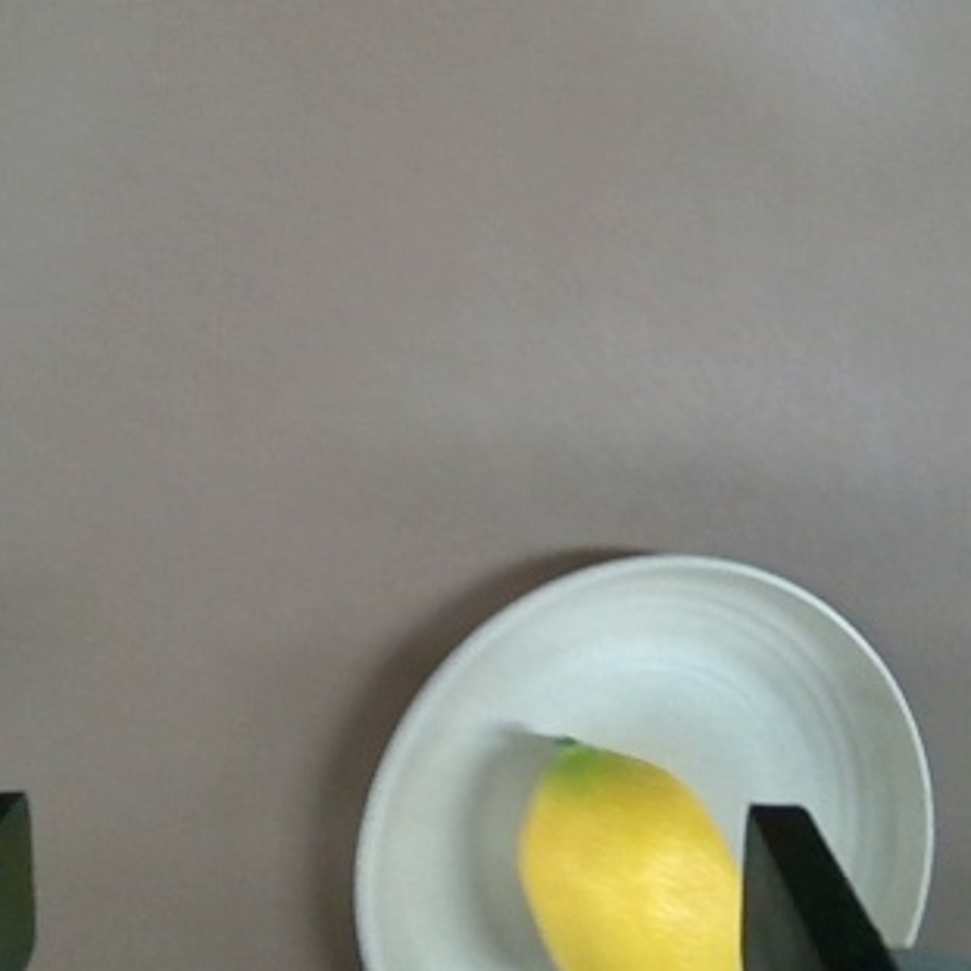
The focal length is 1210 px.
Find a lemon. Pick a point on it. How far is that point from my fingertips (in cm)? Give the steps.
Where the fingertips would meet: at (389, 861), depth: about 16.4 cm
Lemon: at (629, 891), depth: about 34.1 cm
Ahead = object depth - fingertip depth = 34.1 - 16.4 = 17.7 cm
Right of the fingertips: about 5.7 cm
Down from the fingertips: about 7.6 cm
Straight-line distance = sqrt(ahead^2 + right^2 + down^2) = sqrt(17.7^2 + 5.7^2 + 7.6^2) = 20.1 cm
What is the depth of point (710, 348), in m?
0.414
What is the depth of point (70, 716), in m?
0.365
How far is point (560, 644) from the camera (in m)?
0.394
